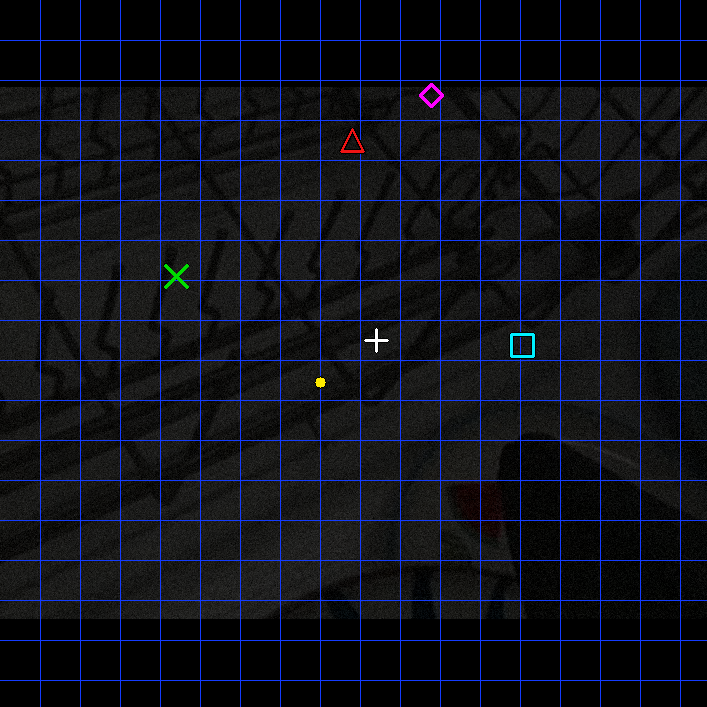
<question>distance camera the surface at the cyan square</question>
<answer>about 55 cm</answer>
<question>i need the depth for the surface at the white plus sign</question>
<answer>about 52 cm</answer>
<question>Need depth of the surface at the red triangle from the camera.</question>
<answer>about 57 cm</answer>
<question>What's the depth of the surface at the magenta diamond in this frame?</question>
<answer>about 60 cm</answer>
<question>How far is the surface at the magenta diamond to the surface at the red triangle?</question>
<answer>about 7 cm</answer>
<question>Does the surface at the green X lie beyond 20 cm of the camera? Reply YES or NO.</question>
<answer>YES</answer>
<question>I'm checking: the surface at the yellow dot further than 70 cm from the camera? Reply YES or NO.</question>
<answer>NO</answer>
